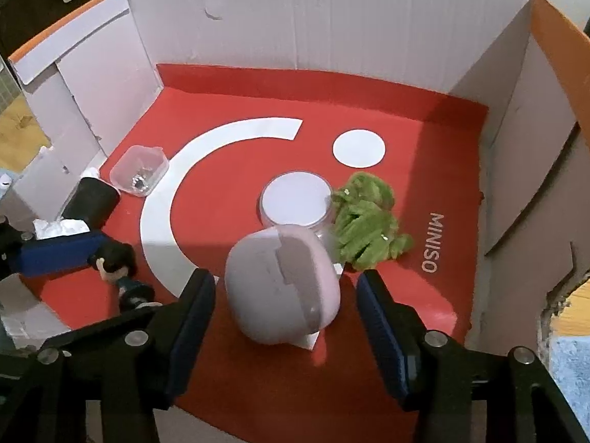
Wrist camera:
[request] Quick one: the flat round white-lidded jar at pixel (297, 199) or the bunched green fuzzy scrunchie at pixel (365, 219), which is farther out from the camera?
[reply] The flat round white-lidded jar
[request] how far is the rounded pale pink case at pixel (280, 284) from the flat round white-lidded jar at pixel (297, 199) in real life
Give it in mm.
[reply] About 54 mm
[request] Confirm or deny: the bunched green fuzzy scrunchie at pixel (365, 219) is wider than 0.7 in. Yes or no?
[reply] Yes
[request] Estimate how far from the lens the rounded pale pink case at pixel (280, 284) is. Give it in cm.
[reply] About 11.9 cm
